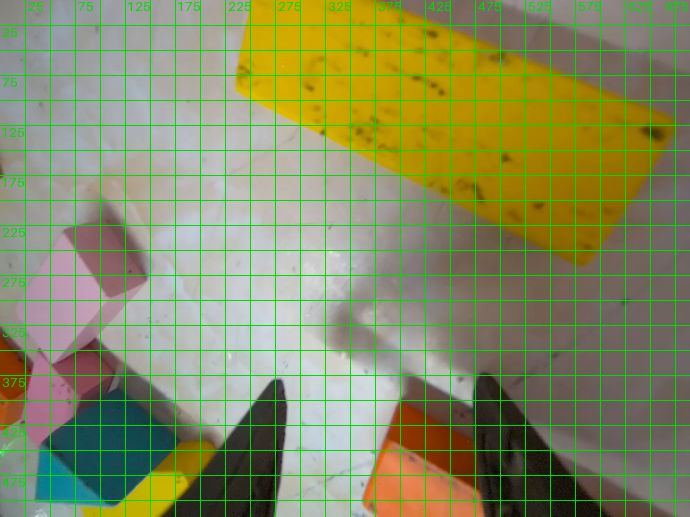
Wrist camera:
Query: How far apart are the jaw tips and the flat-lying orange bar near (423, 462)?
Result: 0.8 inches.
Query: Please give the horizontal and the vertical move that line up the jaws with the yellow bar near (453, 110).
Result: Right 0.7 inches; up 2.9 inches.
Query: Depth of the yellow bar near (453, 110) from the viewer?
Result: 2.8 inches.
